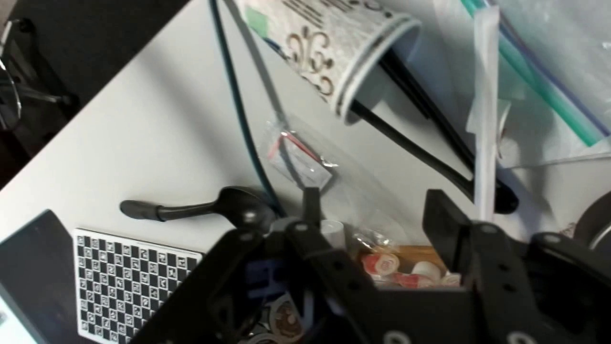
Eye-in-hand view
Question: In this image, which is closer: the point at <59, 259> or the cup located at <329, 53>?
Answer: The cup located at <329, 53>

